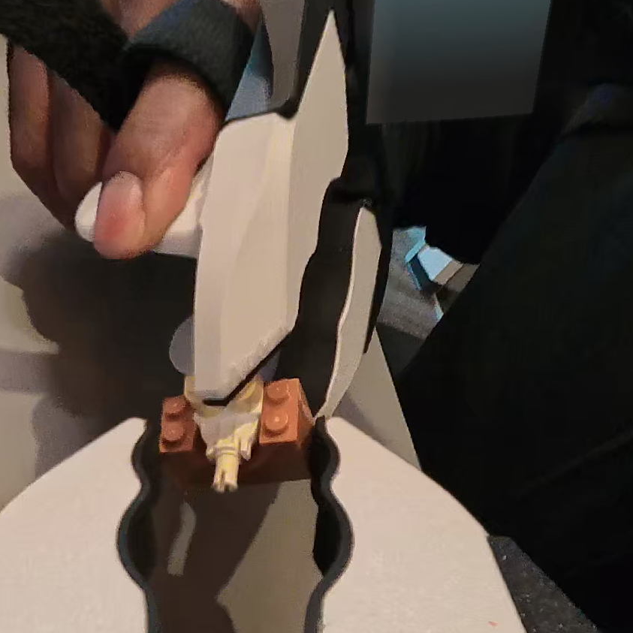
I want to know how far point [610, 489] is from the camera. I need it in centimetres. Number only.
=> 24.0
Seen from the camera, which is farther off, point [507, 136] or point [64, 403]?
=> point [507, 136]
I need to know which is nearer the camera, point [21, 586] or point [85, 39].
=> point [21, 586]
Estimate how far from the lens point [378, 349] is. I need it in centimetres. Number only.
=> 34.0
From where this photo was taken, how far away is point [583, 571]? I need it in centimetres. Number only.
=> 23.4
Quick check: how far is point [85, 39] from point [583, 571]? I need it in centimetres. Number only.
=> 23.8
